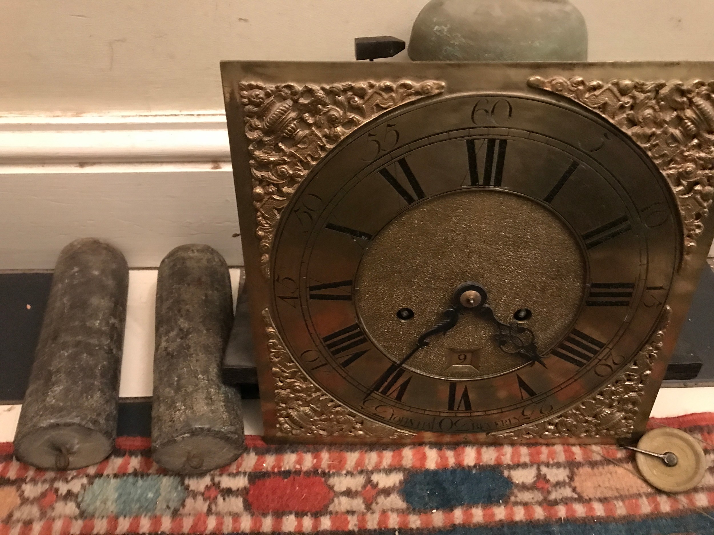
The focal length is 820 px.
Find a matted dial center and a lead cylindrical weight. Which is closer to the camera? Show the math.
Matted dial center: at (457, 257), depth ≈ 56.4 cm
Lead cylindrical weight: at (194, 364), depth ≈ 63.4 cm
Compare the depths: 56.4 < 63.4
Closer: matted dial center
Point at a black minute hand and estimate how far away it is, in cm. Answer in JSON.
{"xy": [419, 346], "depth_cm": 59.8}
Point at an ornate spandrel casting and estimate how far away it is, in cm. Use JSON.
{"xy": [306, 134], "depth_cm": 52.4}
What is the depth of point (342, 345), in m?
0.597
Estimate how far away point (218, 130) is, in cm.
72.8
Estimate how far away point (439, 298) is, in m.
0.581
